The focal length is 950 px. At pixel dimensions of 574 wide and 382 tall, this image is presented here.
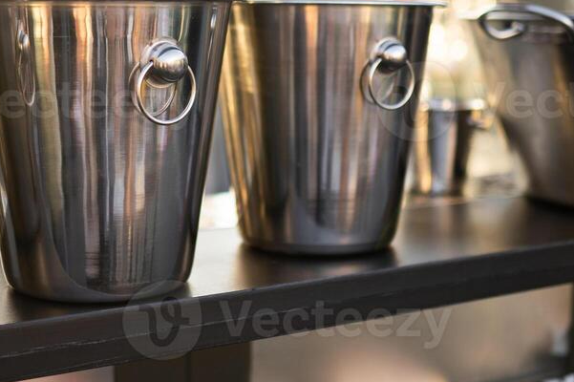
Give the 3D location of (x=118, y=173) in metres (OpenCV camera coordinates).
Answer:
(-0.12, -0.01, 0.69)

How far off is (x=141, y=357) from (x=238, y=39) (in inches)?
12.2

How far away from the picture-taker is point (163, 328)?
740mm

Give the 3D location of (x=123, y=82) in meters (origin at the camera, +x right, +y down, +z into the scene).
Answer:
(-0.12, -0.08, 0.67)

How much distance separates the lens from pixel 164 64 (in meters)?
0.66

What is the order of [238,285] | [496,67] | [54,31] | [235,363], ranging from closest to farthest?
[54,31]
[238,285]
[235,363]
[496,67]

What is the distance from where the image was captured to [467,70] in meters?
4.71

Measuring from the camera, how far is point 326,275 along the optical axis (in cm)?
84

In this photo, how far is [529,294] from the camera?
4.13ft

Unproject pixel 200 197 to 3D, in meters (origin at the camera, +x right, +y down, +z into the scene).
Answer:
(-0.07, 0.00, 0.75)

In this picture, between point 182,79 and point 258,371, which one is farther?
point 258,371

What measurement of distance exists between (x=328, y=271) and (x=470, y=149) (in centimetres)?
55

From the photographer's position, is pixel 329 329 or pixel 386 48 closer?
pixel 386 48

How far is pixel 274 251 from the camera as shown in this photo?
916mm

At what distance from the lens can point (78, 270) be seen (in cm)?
71

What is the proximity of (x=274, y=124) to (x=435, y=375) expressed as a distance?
0.48 meters

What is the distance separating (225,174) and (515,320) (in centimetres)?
229

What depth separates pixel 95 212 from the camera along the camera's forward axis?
70cm

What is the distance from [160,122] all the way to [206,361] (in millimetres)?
348

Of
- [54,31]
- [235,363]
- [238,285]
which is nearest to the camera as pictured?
[54,31]

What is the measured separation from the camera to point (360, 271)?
2.80 ft

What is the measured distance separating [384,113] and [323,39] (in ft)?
0.30

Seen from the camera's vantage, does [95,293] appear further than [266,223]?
No
